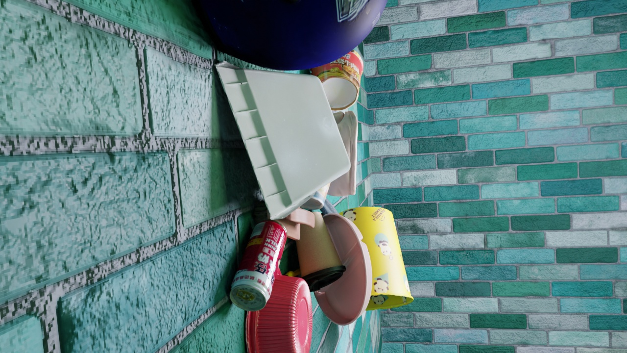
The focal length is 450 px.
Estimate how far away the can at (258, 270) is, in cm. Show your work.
Edges: (275, 222), (243, 310)
Physical span parallel to the image plane ≈ 13.2 cm
Span in pixels = √((275 - 243)² + (310 - 222)²) = 94 px
Depth = focal length × physical span / span in pixels = 450 × 13.2 / 94 = 63.2 cm
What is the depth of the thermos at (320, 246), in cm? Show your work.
Edges: (301, 225), (328, 285)
Physical span parallel to the image plane ≈ 12.9 cm
Span in pixels = √((328 - 301)² + (285 - 225)²) = 66 px
Depth = focal length × physical span / span in pixels = 450 × 12.9 / 66 = 88.0 cm
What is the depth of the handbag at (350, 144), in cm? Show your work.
Edges: (348, 110), (341, 196)
Physical span parallel to the image plane ≈ 21.4 cm
Span in pixels = √((348 - 341)² + (196 - 110)²) = 86 px
Depth = focal length × physical span / span in pixels = 450 × 21.4 / 86 = 112.0 cm
